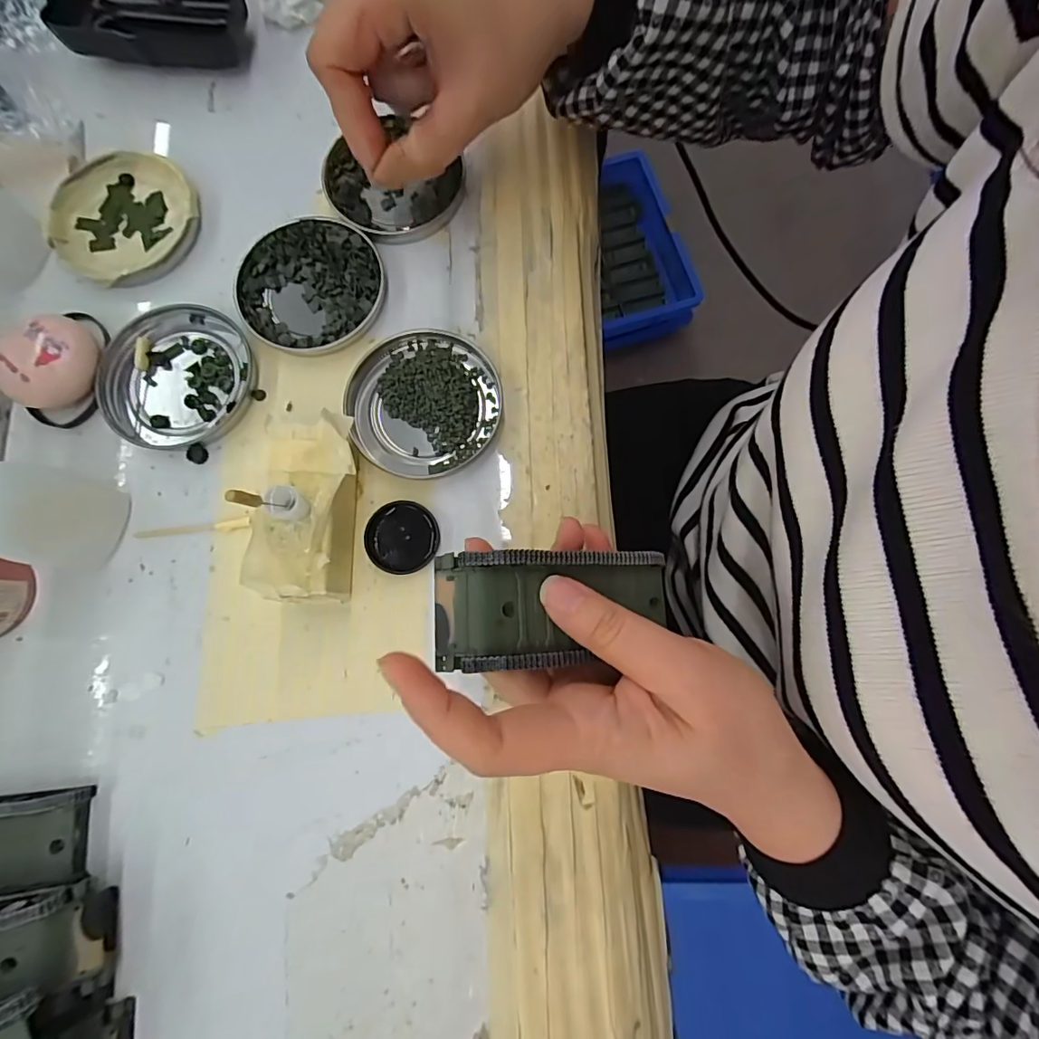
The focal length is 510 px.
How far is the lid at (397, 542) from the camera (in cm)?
25.4
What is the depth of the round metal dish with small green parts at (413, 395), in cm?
26.6
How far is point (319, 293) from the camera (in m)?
0.275
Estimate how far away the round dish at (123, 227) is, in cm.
28.7
